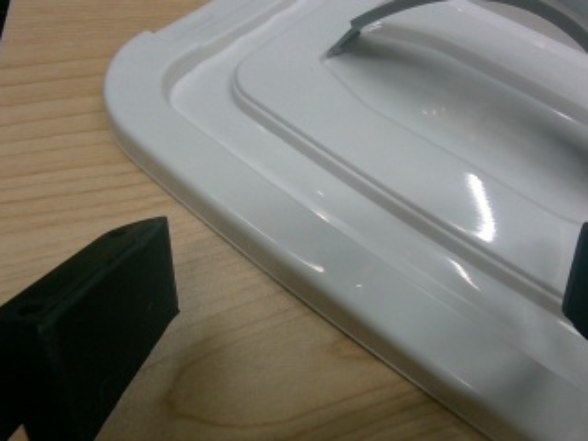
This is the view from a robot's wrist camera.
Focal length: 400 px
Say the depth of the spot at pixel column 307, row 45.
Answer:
16.2 cm
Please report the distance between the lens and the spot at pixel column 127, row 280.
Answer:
7.5 cm
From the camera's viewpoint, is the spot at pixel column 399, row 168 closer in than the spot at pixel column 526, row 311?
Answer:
no
